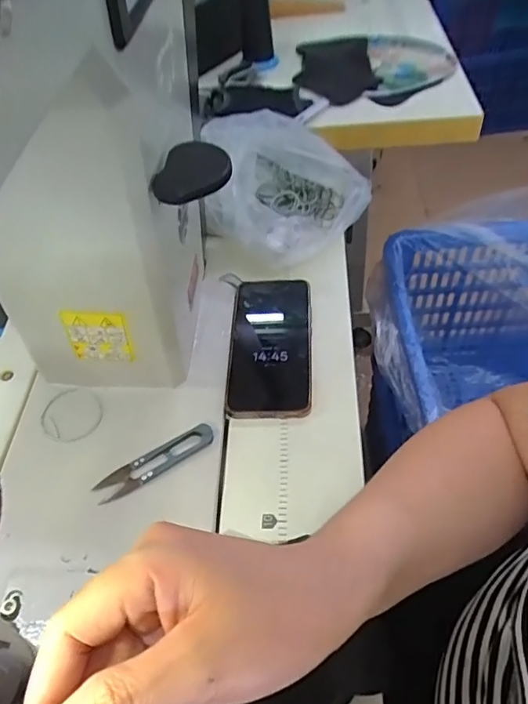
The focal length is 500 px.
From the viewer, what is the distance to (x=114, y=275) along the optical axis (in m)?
0.351

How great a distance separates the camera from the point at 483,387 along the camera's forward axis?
0.993m

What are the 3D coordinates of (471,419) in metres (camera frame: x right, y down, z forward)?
(0.142, 0.046, 0.344)

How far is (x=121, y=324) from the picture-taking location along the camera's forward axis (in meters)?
0.387

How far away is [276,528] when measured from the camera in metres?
0.384

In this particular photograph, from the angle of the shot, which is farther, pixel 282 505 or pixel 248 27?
pixel 248 27

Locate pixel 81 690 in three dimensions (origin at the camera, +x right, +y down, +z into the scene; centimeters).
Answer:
(-6.3, 11.7, 17.3)

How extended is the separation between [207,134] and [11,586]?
1.471 feet

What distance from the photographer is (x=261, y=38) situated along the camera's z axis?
76.2 centimetres

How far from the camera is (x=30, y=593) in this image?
1.154 feet

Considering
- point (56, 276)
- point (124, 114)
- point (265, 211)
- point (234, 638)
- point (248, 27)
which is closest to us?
point (234, 638)

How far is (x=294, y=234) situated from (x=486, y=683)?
409mm

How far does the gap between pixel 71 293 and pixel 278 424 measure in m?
0.199

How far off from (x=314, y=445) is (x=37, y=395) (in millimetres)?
252

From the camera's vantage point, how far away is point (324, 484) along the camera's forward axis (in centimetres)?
40.1

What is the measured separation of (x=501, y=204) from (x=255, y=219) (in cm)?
50.4

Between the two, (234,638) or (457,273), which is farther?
(457,273)

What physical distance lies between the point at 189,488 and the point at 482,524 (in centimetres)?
21.4

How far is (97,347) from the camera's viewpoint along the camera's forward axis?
41.1cm

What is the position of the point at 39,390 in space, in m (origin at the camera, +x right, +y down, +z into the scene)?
(-0.203, 0.035, 0.455)

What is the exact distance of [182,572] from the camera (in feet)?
0.612

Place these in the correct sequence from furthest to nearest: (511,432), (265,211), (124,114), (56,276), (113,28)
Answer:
(265,211) → (56,276) → (511,432) → (124,114) → (113,28)

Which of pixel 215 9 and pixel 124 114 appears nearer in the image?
pixel 124 114
